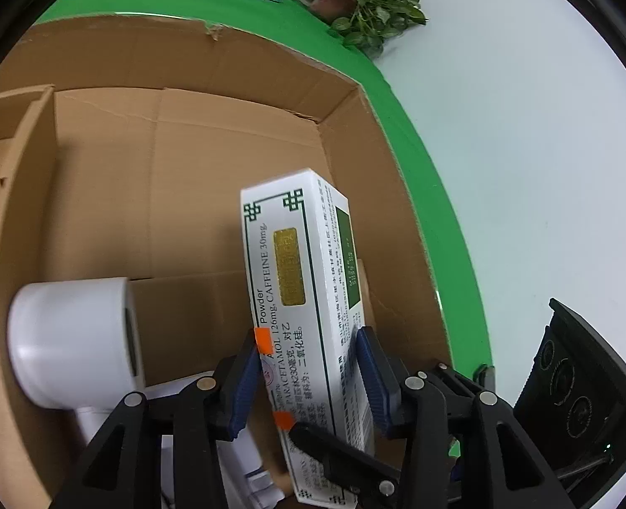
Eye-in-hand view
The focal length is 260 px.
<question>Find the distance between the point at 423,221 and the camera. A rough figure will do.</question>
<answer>Approx. 16 inches.</answer>
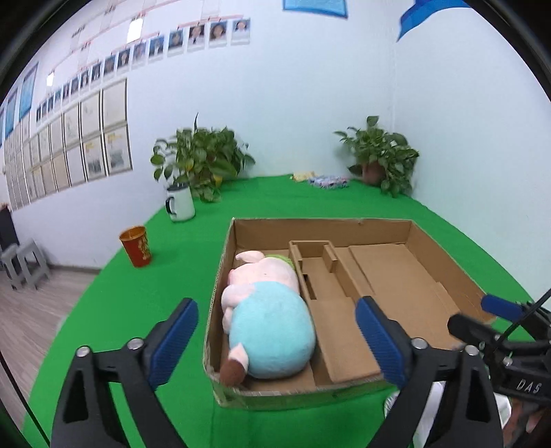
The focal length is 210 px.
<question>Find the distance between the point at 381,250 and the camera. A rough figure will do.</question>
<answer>Approx. 18 inches.</answer>
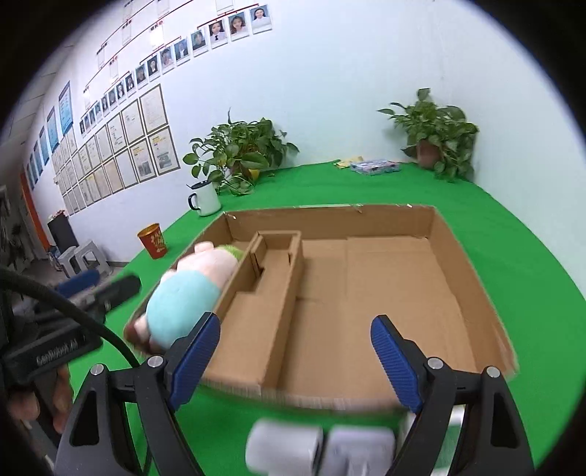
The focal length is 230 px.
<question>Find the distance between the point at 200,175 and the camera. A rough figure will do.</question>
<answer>Approx. 49 inches.</answer>
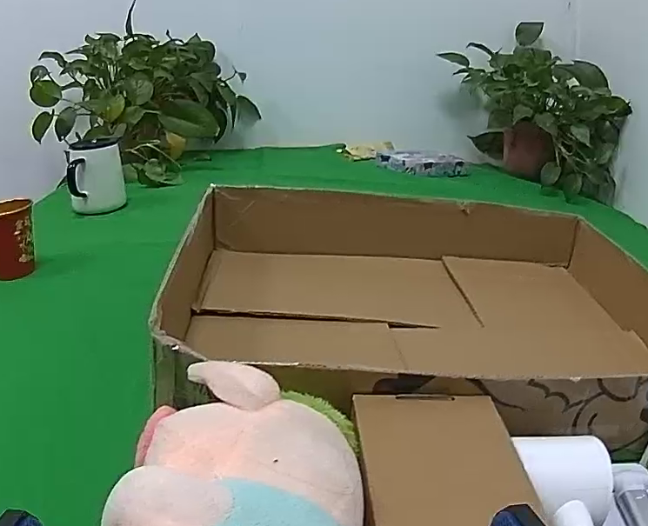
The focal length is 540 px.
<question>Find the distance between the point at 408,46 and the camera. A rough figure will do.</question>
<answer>Approx. 52 inches.</answer>
